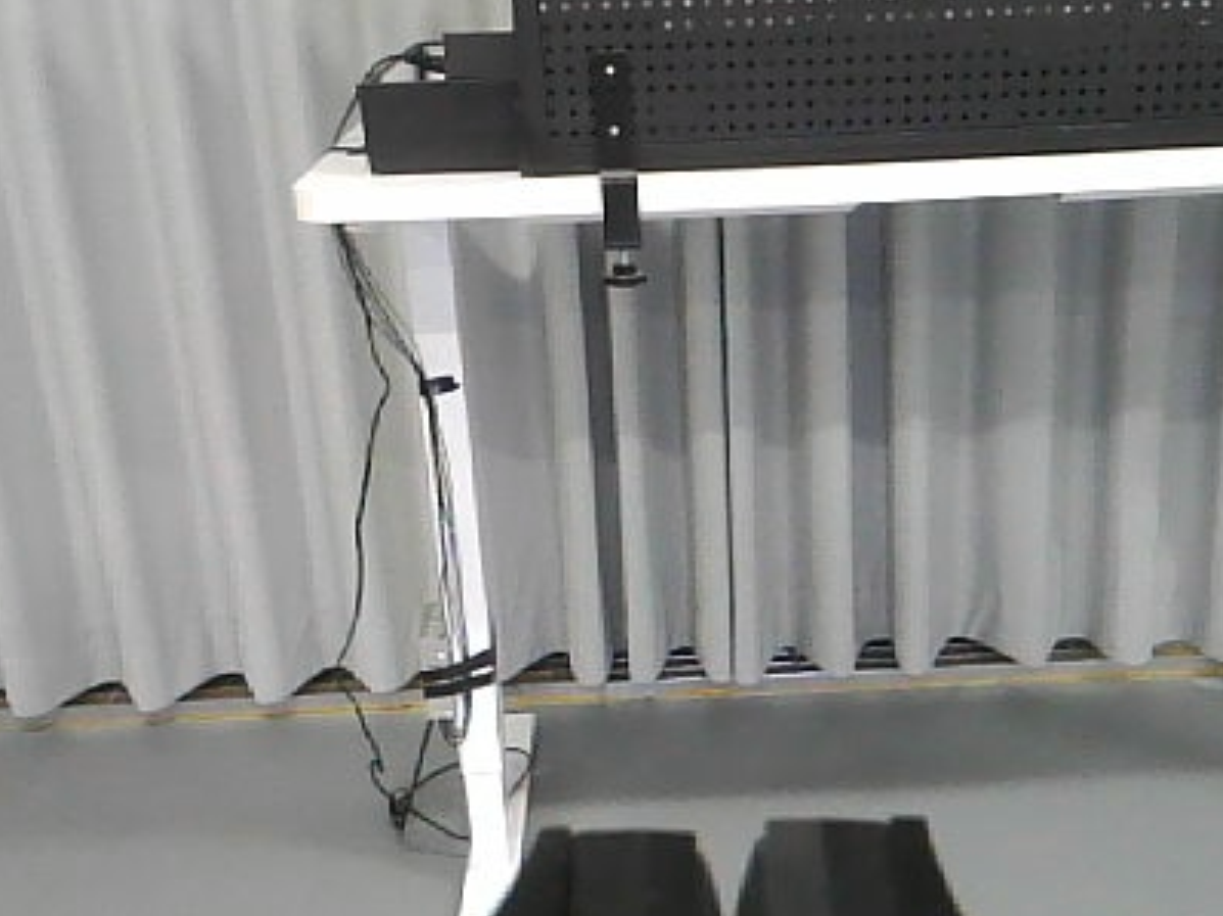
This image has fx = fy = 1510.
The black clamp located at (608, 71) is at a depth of 117 cm.
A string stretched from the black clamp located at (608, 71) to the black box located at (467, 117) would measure 13 cm.
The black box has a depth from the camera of 122 cm.
